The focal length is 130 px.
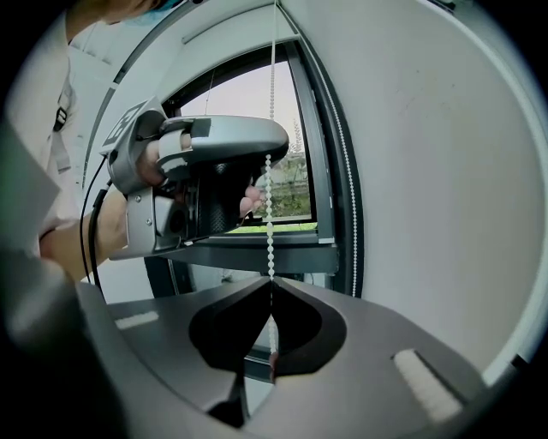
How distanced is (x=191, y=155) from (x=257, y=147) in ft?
0.164

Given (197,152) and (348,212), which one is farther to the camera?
(348,212)

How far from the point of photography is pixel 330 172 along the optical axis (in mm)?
259

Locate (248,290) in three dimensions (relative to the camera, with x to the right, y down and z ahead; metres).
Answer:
(-0.018, 0.050, 0.081)

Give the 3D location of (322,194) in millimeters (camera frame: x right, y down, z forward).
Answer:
(98, -47, 260)

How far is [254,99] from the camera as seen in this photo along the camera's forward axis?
0.452 m

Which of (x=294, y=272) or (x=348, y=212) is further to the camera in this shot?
(x=294, y=272)

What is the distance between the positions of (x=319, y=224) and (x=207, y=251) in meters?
0.314

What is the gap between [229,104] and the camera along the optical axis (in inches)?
18.68

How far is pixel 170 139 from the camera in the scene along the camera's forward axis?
0.075 metres

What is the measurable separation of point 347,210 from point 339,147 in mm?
116

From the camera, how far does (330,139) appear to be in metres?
0.255

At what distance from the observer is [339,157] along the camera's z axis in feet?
0.692

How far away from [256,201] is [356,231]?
7.19 inches

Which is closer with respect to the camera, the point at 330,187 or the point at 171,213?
the point at 171,213

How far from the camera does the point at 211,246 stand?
1.117 feet

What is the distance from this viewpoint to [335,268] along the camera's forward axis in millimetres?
265

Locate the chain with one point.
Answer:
(269, 212)
